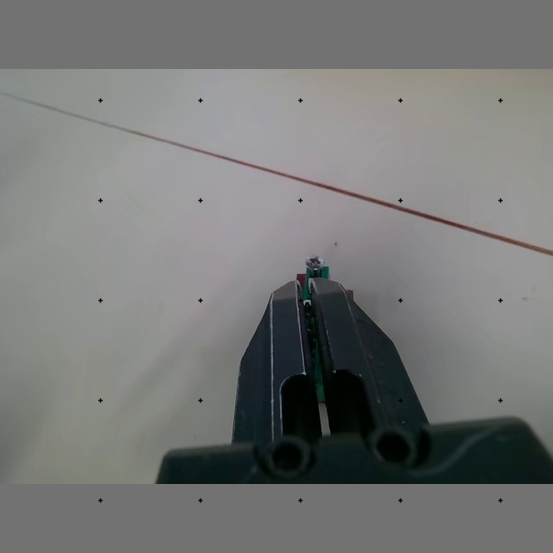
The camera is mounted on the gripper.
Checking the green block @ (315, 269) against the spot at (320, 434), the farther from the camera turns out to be the green block @ (315, 269).
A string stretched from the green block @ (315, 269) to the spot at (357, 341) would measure 4.1 centimetres.
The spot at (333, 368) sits 6.3 centimetres from the camera.
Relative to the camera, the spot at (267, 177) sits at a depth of 19.9 centimetres.
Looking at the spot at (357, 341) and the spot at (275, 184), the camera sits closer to the spot at (357, 341).
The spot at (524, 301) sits 13.1 centimetres from the camera.
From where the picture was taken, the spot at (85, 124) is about 28.0 centimetres away.
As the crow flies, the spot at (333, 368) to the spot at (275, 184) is 14.9 centimetres.
